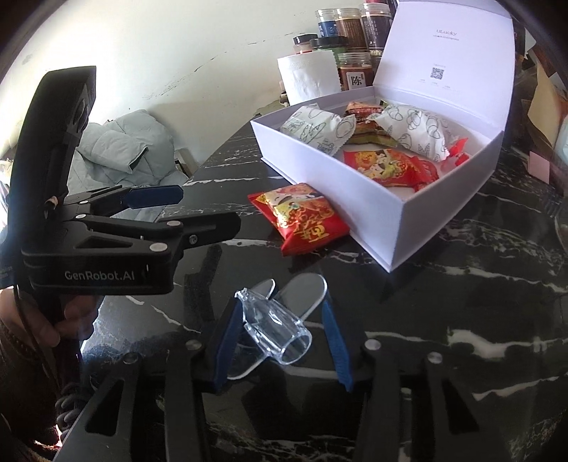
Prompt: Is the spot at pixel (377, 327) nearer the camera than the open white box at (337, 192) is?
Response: yep

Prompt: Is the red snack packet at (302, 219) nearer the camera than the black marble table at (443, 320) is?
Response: nope

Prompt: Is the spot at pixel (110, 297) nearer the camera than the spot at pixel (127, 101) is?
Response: yep

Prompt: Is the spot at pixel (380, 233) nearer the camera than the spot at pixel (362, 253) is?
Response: yep

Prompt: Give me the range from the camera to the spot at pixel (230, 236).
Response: 13.6 centimeters

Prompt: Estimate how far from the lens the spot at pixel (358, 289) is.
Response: 13.3 centimeters

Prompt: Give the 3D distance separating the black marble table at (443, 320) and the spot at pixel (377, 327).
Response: 4.5 centimeters

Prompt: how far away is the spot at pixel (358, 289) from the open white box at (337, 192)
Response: 6.9 centimeters

